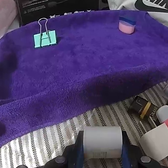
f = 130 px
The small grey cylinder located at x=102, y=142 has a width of 3 centimeters.
